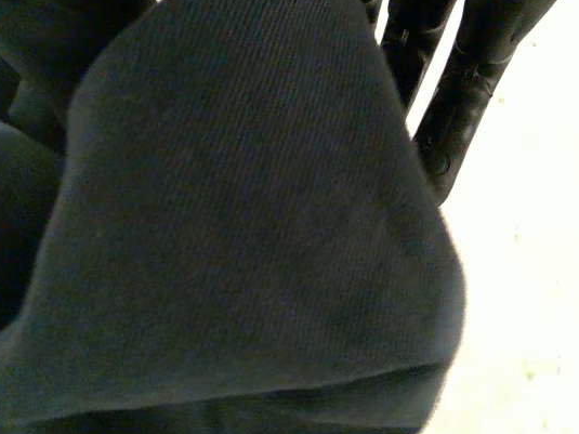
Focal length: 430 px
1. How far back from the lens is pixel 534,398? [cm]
approx. 45.4 centimetres
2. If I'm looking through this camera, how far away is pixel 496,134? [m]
approx. 0.574 metres
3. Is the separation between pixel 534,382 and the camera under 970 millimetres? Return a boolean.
true
